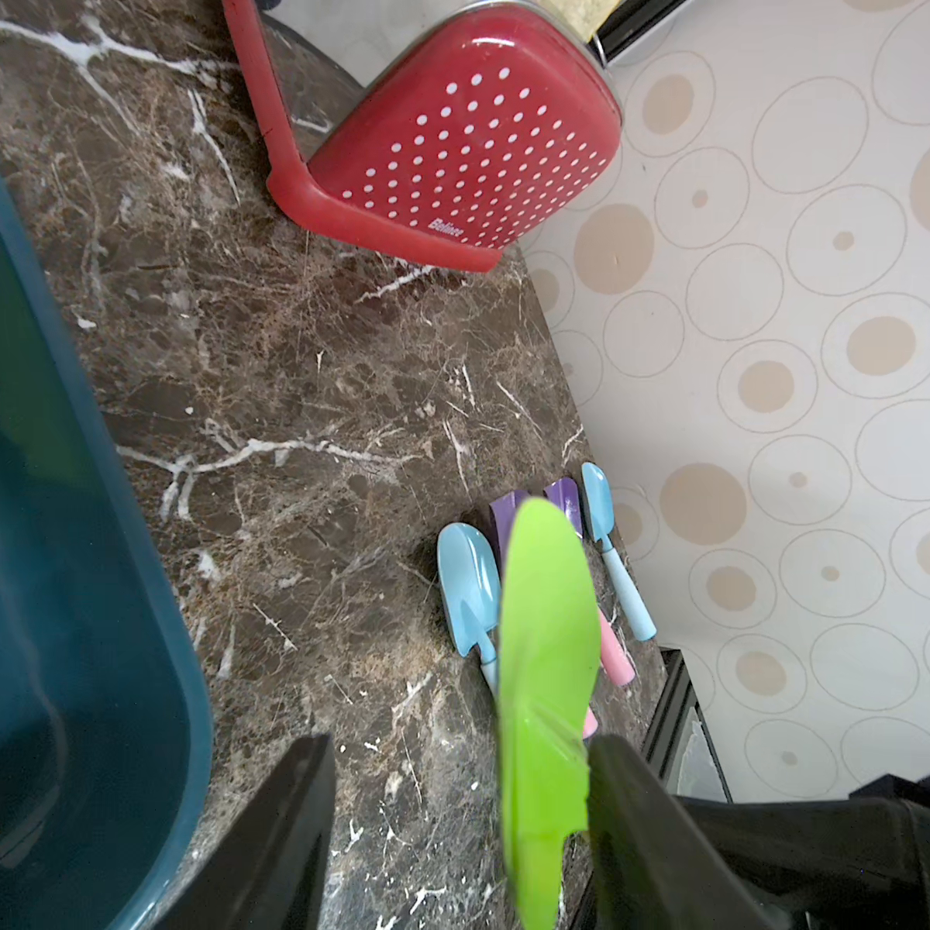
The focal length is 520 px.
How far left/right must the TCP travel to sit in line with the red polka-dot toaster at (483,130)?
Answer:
right by 0.6 inches
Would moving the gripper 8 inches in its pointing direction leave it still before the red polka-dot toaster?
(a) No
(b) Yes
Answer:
b
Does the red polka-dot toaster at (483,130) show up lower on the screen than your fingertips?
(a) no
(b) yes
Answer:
a
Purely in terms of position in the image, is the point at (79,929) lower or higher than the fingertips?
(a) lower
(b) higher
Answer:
a
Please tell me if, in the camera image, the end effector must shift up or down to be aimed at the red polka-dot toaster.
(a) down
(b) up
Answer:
b
